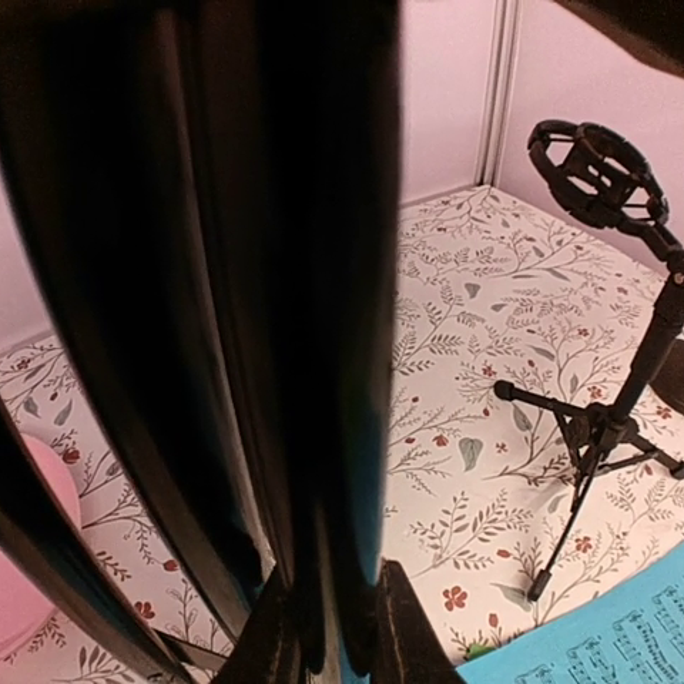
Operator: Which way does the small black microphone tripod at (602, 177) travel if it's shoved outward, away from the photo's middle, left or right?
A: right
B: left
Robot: A
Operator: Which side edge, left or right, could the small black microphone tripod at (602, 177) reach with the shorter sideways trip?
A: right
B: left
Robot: A
